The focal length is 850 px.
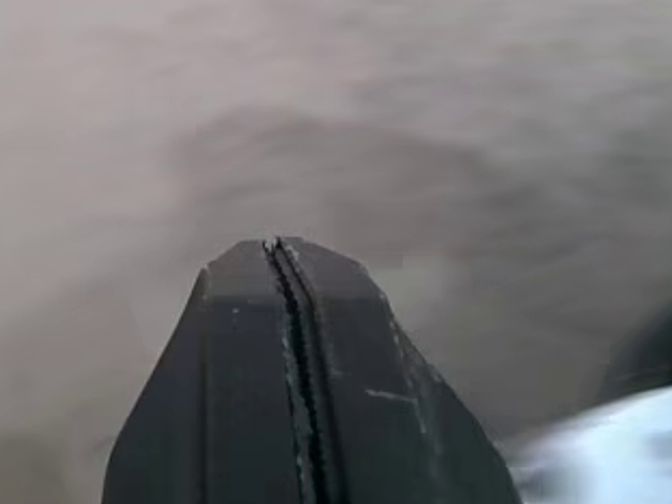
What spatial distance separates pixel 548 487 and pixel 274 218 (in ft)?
0.27

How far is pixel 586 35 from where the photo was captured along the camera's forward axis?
0.790 feet

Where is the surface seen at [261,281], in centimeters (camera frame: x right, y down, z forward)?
(-0.7, 0.3, 8.3)

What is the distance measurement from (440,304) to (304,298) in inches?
3.30

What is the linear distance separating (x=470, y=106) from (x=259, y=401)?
0.499 ft

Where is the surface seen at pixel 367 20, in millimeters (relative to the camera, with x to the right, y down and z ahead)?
(8, -62, 225)

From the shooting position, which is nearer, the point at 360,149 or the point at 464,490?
the point at 464,490

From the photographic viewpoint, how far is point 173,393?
0.07 metres

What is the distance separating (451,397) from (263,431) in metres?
0.02

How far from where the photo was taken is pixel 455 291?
16.4 cm

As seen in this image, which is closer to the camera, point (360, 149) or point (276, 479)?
point (276, 479)

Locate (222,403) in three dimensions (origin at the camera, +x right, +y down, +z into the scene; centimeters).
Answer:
(-0.9, 1.2, 6.6)

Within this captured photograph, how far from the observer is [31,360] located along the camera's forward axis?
131 mm

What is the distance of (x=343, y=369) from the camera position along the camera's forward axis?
0.235 feet

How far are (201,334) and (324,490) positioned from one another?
0.063ft

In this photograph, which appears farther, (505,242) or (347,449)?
(505,242)

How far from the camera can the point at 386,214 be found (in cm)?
17.5

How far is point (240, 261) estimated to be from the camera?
0.294 ft

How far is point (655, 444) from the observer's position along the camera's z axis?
104 millimetres

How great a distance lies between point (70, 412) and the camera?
0.416 ft
